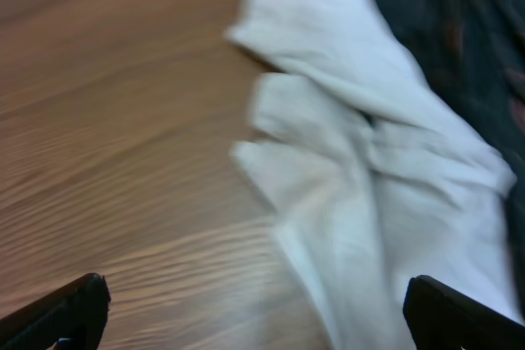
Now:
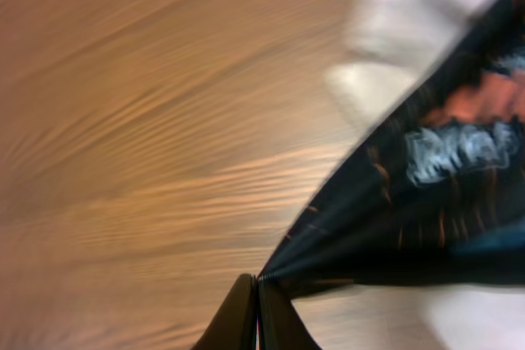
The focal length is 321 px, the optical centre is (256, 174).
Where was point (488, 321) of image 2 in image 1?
out of view
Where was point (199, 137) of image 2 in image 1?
[88, 224]
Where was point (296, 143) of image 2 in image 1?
[199, 225]
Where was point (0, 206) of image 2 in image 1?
out of view
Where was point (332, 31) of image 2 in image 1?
[231, 116]
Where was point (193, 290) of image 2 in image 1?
out of view
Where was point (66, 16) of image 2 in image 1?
out of view
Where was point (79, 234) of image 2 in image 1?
out of view
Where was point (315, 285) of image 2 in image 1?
out of view
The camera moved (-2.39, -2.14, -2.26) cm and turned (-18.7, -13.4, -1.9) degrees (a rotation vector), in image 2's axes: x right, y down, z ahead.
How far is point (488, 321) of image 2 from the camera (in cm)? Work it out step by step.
In image 1: out of view, so can't triangulate
Depth by eye ≈ 26.7 cm
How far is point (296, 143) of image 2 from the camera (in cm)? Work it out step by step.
In image 1: (199, 225)
Lens distortion: small
With the camera's turn undone = (199, 225) rotated by (18.7, 13.4, 1.9) degrees = (275, 118)
Disparity in y = 118 − 143 = -25 px
Pixels from centre = 118 − 174 = -56 px
Depth = (focal length × move down − pixels from centre × move ahead) ÷ disparity = (321 × (-2.14) − (-56) × (-2.26)) ÷ (-25) = (-686.94 − 126.56) ÷ (-25) = -813.5 ÷ (-25) = 32.5 cm
